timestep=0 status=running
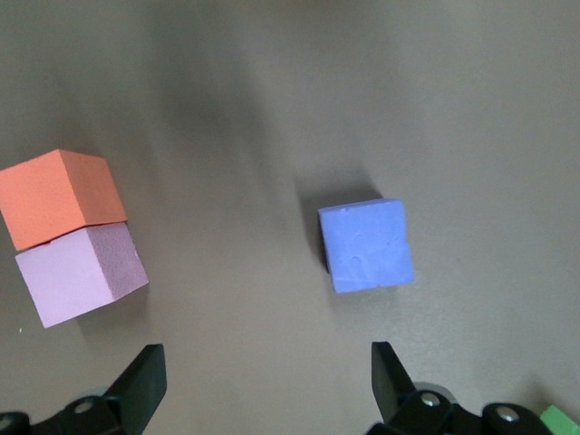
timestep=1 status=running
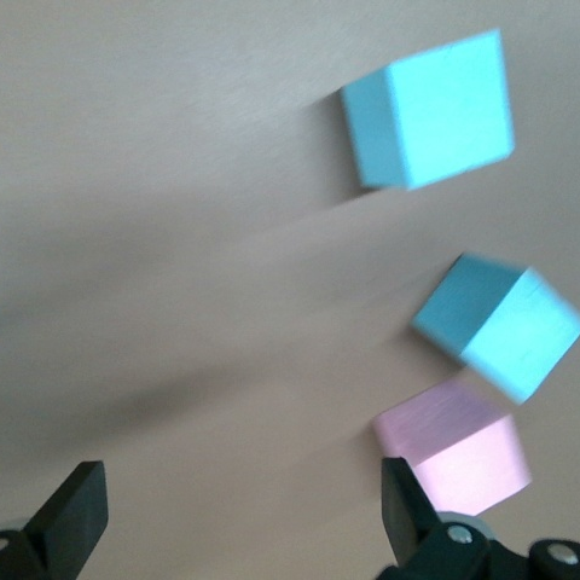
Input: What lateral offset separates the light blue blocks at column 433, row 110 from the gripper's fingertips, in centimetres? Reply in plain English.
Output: In the left-right direction, the light blue blocks at column 433, row 110 are displaced from the claw by 8.7 cm right.
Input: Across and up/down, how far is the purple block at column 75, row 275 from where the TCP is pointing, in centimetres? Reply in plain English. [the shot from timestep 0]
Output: The alignment correction needed for the purple block at column 75, row 275 in the end effector's frame is 15.0 cm left and 0.7 cm up.
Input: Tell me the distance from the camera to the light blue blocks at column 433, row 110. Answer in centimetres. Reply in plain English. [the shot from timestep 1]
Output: Looking through the camera, the light blue blocks at column 433, row 110 are about 22.3 cm away.
